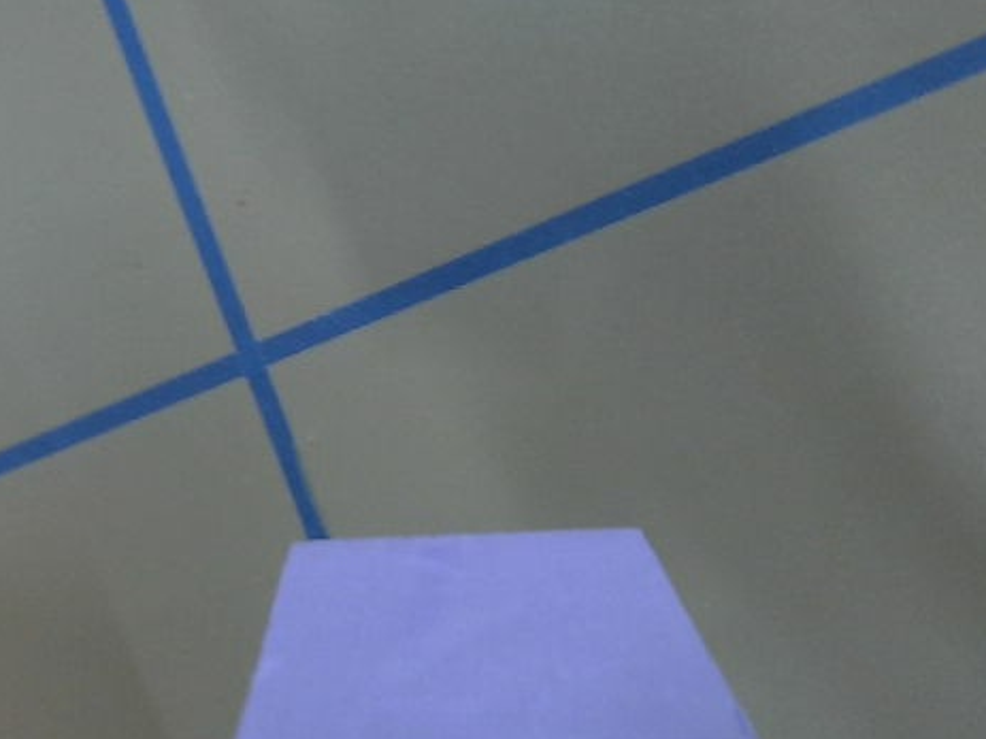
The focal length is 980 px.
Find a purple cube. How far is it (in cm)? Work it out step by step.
Position in the image: (486, 637)
Endpoints: (267, 636), (697, 636)
Span in the image = 697 - 267 = 430 px
Real span ≈ 5.0 cm
Depth = focal length · real span / span in the image = 980 · 5.0 / 430 = 11.4 cm
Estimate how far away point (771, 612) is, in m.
0.324
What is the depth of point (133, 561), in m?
0.407
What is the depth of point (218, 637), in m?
0.395
